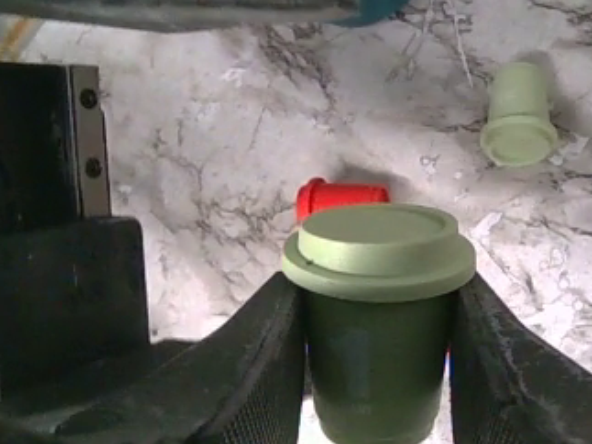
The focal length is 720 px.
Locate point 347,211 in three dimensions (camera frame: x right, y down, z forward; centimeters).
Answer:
(1.0, -0.2, 14.2)

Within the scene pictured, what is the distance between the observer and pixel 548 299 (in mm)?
324

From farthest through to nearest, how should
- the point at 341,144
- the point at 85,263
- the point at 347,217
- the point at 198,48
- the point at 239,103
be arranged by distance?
1. the point at 198,48
2. the point at 239,103
3. the point at 341,144
4. the point at 85,263
5. the point at 347,217

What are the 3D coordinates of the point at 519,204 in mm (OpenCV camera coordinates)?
(109, -9, 342)

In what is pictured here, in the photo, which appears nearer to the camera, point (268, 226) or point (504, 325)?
point (504, 325)

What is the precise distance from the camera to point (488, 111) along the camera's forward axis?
362mm

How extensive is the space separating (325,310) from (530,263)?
23.1 centimetres

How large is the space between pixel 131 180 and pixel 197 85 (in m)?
0.08

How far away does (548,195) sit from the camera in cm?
33.5

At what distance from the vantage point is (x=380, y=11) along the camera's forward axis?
0.39 metres

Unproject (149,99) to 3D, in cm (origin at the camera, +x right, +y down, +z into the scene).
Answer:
(-9.9, -8.4, 50.9)

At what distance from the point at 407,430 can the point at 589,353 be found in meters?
0.20

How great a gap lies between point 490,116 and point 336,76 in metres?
0.12

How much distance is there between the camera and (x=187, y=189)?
0.47 metres

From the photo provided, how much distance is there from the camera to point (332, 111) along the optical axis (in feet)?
1.38

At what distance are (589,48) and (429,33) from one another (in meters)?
0.09

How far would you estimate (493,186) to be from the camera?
35.2 cm

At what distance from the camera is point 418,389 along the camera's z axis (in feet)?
0.44

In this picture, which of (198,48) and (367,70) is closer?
(367,70)

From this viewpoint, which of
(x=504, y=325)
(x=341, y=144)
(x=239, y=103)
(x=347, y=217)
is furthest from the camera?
(x=239, y=103)

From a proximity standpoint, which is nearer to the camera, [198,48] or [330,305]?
[330,305]

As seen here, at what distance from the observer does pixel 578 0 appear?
34.9cm
